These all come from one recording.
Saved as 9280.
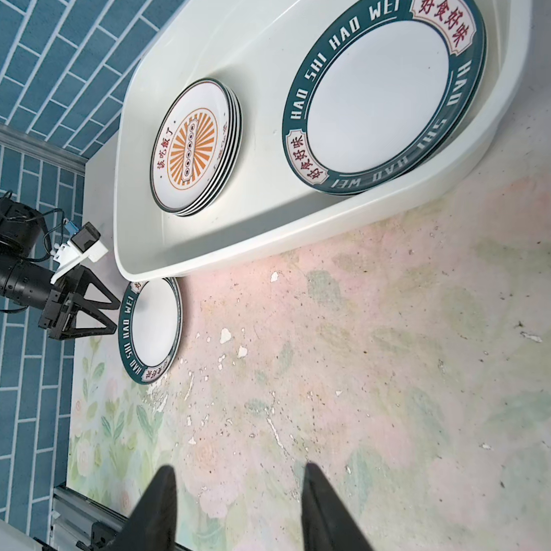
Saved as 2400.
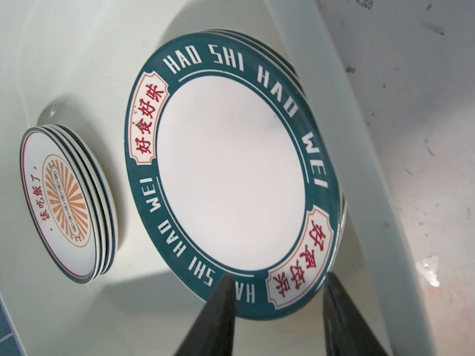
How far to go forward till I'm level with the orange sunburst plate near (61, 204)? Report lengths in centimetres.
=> 18.8 cm
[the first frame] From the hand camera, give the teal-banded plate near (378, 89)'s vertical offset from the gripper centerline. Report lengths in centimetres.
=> 10.1 cm up
